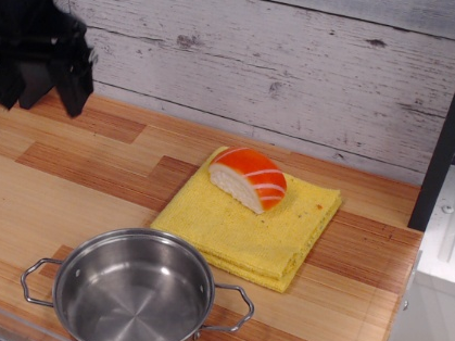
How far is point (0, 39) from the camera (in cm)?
39.5
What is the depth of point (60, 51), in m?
0.396
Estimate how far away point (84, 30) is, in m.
0.381
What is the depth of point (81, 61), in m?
0.398
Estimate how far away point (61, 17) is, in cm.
39.2
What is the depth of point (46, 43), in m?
0.410
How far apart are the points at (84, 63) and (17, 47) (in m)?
0.048
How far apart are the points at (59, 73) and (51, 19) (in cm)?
3.2
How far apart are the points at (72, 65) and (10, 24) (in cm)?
4.2
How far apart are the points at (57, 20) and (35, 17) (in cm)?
1.6
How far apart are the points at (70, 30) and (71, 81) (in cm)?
3.3
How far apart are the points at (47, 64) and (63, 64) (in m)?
0.025
